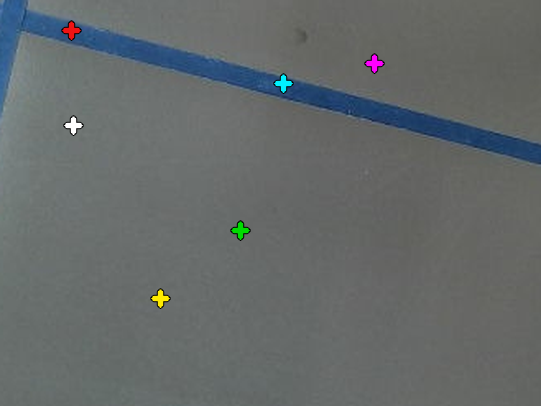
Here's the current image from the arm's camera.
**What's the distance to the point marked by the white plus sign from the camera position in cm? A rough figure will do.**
about 37 cm

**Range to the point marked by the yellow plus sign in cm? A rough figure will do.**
about 38 cm

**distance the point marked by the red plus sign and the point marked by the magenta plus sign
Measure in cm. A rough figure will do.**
about 14 cm

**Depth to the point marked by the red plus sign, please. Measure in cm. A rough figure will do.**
about 36 cm

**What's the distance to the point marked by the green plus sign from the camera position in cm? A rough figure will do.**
about 38 cm

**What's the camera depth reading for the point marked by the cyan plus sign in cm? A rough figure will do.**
about 36 cm

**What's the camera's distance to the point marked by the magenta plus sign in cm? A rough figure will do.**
about 36 cm

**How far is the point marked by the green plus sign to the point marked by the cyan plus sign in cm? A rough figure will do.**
about 7 cm

